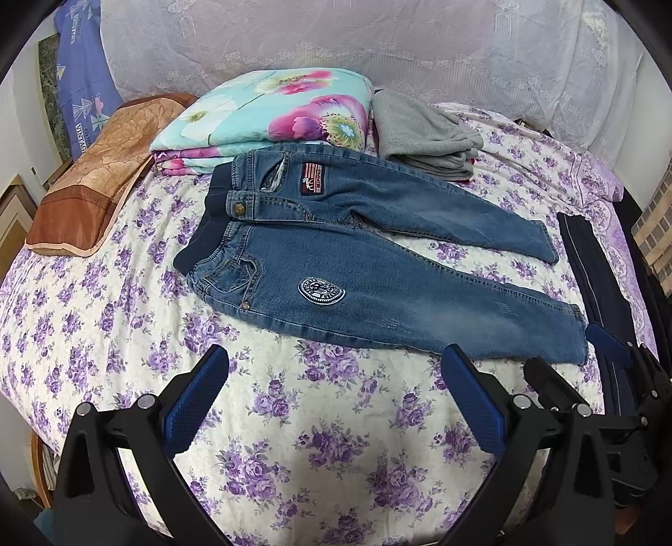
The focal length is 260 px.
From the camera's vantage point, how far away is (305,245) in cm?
33.7

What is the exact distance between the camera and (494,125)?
549 millimetres

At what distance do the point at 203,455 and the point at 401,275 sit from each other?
32.4 cm

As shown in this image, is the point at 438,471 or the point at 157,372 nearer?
the point at 438,471

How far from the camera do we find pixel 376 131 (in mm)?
488

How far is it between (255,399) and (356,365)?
0.378 ft

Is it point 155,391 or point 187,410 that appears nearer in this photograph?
point 187,410

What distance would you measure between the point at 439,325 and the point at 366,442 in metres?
0.17

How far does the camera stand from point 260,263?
1.025 ft

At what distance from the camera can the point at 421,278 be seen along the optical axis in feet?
1.10

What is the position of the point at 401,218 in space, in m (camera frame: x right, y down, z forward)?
(0.103, -0.089, 0.375)

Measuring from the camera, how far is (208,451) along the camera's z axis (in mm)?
203

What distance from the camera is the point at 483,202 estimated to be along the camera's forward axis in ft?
1.43

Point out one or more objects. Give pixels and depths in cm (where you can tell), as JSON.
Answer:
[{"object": "folded poppy-print quilt", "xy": [273, 114], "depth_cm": 39.1}, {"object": "brown pillow", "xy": [97, 177]}]

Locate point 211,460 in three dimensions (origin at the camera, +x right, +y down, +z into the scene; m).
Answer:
(-0.129, 0.192, 0.197)

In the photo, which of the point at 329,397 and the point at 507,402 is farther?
the point at 329,397

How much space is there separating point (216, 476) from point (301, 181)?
0.41 meters

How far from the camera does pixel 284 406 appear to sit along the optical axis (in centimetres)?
24.0
